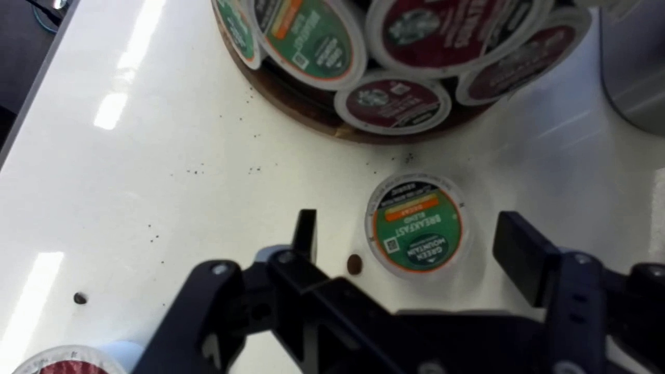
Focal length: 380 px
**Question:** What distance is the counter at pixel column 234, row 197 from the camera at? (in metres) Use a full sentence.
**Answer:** The counter at pixel column 234, row 197 appears at a camera distance of 0.204 metres.

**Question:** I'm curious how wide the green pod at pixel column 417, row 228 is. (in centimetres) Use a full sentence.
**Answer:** The green pod at pixel column 417, row 228 has a width of 4.4 centimetres.

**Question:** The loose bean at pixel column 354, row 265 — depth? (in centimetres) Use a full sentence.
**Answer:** The loose bean at pixel column 354, row 265 has a depth from the camera of 20.3 centimetres.

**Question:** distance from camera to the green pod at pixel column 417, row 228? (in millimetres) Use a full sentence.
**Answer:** In camera coordinates, the green pod at pixel column 417, row 228 has a depth of 168 millimetres.

